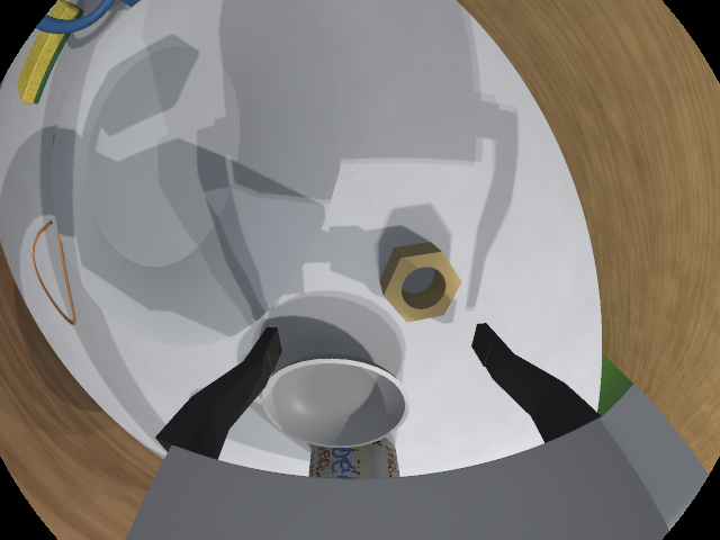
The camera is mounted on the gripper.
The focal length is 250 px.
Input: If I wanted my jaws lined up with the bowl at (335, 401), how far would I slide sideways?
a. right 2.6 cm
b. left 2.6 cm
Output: b
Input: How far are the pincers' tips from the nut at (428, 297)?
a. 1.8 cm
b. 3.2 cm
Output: b
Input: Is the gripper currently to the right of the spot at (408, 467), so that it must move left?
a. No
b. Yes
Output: a
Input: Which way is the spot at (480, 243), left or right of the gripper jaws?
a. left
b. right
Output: b
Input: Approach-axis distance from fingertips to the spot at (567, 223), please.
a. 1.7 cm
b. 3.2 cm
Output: a
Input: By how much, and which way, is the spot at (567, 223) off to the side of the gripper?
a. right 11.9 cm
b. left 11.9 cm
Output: a
